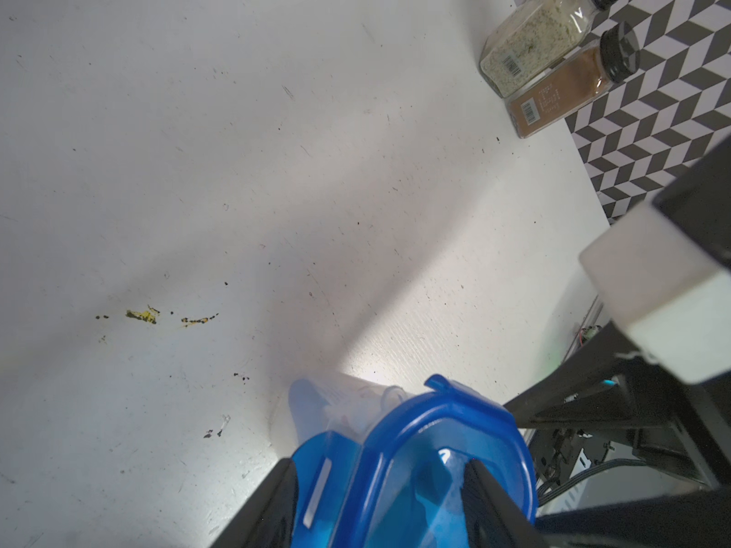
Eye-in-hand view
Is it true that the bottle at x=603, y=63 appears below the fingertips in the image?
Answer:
No.
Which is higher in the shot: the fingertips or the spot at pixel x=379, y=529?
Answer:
The fingertips.
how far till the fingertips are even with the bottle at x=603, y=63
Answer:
27.0 cm.
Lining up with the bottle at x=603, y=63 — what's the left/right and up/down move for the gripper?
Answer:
21.0 cm to the right, 13.7 cm up.
